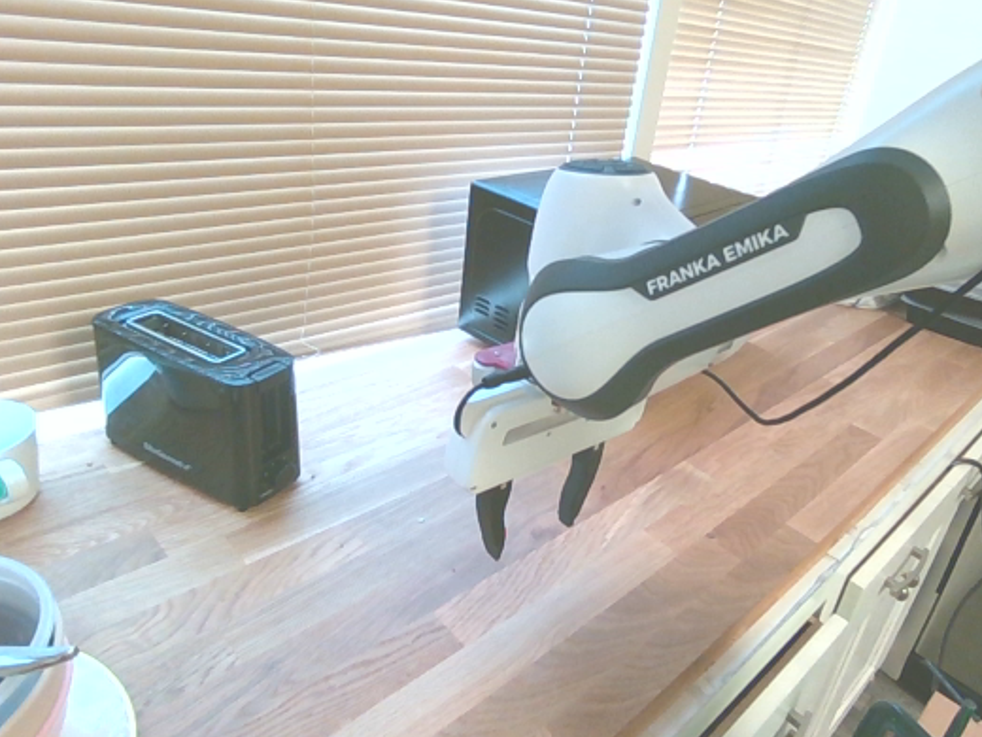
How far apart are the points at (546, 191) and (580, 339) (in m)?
0.16
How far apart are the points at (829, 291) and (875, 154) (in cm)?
6.6
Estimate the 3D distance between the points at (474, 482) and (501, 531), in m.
0.09
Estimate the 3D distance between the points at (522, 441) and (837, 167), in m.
0.34
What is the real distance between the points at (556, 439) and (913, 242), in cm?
35.6
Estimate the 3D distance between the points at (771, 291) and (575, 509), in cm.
39.5
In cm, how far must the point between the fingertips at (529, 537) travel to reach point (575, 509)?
4.9
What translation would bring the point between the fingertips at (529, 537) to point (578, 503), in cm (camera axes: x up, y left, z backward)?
2.9, -4.5, -1.1
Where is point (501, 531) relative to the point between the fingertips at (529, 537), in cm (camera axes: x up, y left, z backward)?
2.0, 2.0, 5.5
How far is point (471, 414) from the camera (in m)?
0.56
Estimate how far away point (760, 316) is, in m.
0.38
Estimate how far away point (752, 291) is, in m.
0.38
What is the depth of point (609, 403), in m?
0.44
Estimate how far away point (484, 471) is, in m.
0.57
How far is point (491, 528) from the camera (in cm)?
63.6
